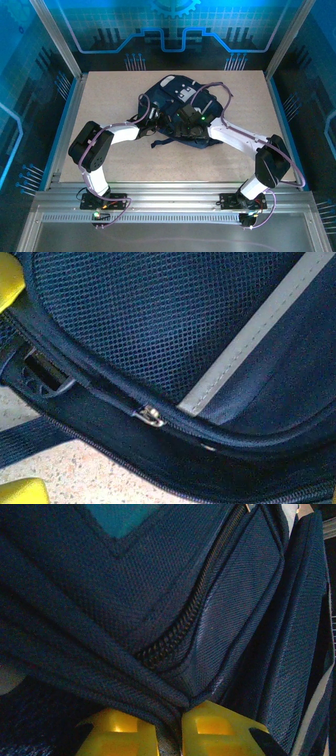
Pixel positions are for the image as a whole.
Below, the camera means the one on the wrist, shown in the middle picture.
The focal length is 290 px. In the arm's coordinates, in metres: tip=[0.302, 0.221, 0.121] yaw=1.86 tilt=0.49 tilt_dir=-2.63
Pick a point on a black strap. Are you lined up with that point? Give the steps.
Black strap: at (9, 444)
Spot straight below the gripper: (203, 451)
Gap right in the image ~ -0.151 m
Gap up in the image ~ -0.007 m, after correcting for the viewing angle (in raw pixels, the point is above the landing spot)
Image right, in the arm's axes = (cos(yaw), sin(yaw)) = (cos(1.86), sin(1.86)) = (-0.285, 0.958)
Image up, in the arm's axes = (-sin(yaw), cos(yaw)) = (-0.958, -0.285)
Move = gap right * image right + gap up * image up = -0.151 * (-0.285, 0.958) + (-0.007) * (-0.958, -0.285) = (0.050, -0.143) m
Goal = tip + move = (0.302, 0.221) + (0.050, -0.143) = (0.352, 0.078) m
Distance to move = sqrt(0.050**2 + (-0.143)**2) = 0.151 m
Lined up (within 0.02 m)? 0.151 >= 0.02, so no
